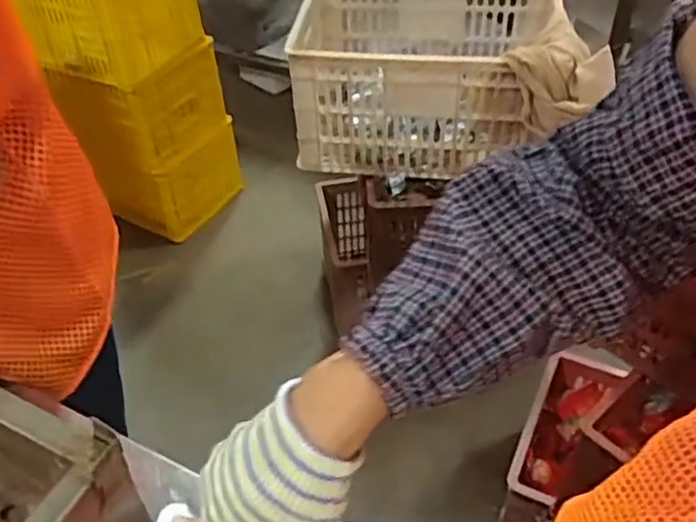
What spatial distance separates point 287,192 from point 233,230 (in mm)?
193

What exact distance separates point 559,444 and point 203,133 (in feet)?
4.002

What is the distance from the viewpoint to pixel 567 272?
36.5 cm

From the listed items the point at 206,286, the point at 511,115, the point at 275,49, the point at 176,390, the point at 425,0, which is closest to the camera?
the point at 511,115

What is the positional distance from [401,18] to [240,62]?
3.446 ft

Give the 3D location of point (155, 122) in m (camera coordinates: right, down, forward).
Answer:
(-0.492, -0.355, 1.748)

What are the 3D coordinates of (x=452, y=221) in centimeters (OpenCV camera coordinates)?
(5.6, -2.1, 37.0)

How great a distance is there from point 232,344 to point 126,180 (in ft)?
1.690

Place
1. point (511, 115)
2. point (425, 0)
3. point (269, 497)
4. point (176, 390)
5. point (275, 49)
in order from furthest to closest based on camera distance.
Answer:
point (275, 49) → point (176, 390) → point (425, 0) → point (511, 115) → point (269, 497)

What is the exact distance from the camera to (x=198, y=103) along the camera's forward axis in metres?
1.810

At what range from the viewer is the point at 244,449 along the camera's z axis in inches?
14.24

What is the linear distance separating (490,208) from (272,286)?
4.980 ft

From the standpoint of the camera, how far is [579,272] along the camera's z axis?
364 millimetres

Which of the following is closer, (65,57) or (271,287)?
(65,57)

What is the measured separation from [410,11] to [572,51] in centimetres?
39.3

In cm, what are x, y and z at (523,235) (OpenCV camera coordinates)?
(9.5, -1.4, 37.3)

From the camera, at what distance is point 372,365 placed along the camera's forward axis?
0.350 meters

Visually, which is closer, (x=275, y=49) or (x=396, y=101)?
(x=396, y=101)

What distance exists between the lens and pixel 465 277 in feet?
1.127

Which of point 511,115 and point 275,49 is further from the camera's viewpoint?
point 275,49

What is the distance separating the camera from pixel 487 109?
1199 mm

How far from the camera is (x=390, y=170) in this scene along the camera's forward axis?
1317mm

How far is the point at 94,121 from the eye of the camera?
1.643 meters
